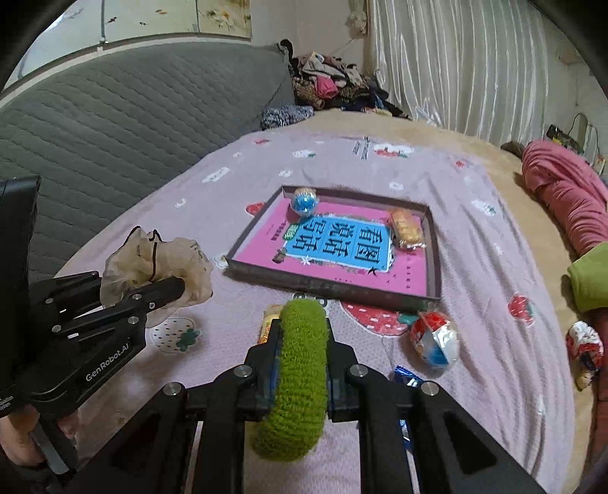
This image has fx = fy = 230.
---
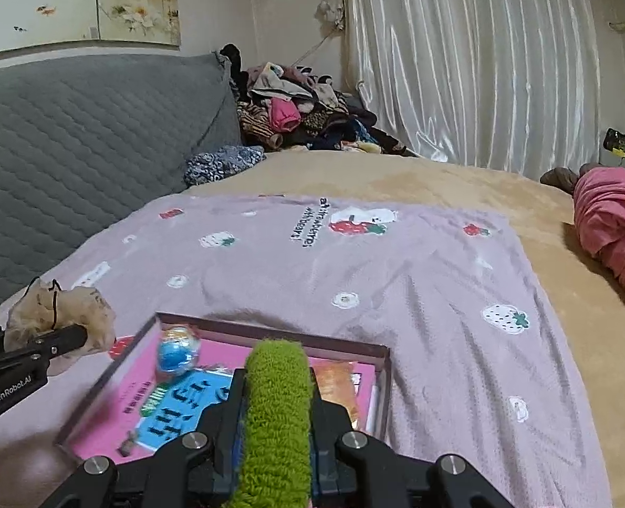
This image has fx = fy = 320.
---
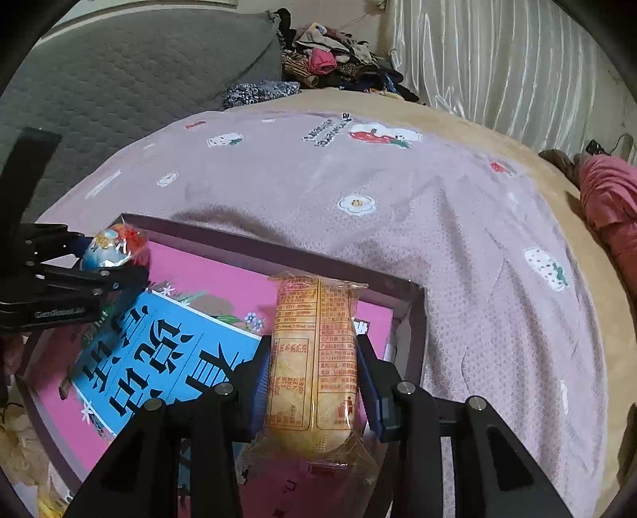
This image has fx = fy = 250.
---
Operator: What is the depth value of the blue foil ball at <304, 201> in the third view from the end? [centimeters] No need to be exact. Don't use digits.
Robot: forty centimetres
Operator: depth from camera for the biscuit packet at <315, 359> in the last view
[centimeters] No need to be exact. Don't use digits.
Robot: ten centimetres
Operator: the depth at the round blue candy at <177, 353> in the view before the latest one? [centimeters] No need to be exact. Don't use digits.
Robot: thirty-one centimetres
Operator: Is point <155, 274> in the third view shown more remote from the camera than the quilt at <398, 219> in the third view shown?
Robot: nope
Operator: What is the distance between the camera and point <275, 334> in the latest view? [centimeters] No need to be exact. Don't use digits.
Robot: eleven centimetres
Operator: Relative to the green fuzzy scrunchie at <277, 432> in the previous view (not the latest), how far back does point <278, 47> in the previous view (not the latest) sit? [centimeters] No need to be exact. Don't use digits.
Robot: two hundred fifteen centimetres
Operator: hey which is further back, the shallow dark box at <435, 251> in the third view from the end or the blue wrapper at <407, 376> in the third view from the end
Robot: the shallow dark box
